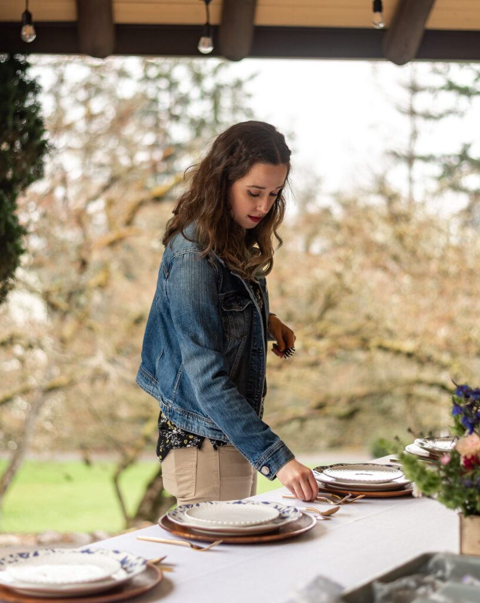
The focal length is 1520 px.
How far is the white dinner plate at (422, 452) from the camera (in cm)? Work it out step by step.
Endpoints: (407, 445), (435, 458)
True span ≈ 8.2 cm
Span in pixels = sqrt((435 - 407)^2 + (458 - 445)^2) = 31 px
Distance from the camera = focal length * true span / span in pixels = 1520 * 8.2 / 31 = 402.1 cm
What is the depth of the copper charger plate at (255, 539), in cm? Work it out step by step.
Endpoints: (160, 527), (316, 524)
True span ≈ 32.5 cm
Span in pixels = sqrt((316 - 160)^2 + (527 - 524)^2) = 156 px
Distance from the camera = focal length * true span / span in pixels = 1520 * 32.5 / 156 = 316.7 cm
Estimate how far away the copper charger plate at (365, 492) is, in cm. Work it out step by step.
Endpoints: (319, 491), (413, 491)
True span ≈ 22.2 cm
Span in pixels = 413 - 319 = 94 px
Distance from the camera = focal length * true span / span in pixels = 1520 * 22.2 / 94 = 359.0 cm
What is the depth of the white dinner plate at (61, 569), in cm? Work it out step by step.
Endpoints: (2, 571), (122, 571)
True span ≈ 22.9 cm
Span in pixels = 122 - 2 = 120 px
Distance from the camera = focal length * true span / span in pixels = 1520 * 22.9 / 120 = 290.1 cm
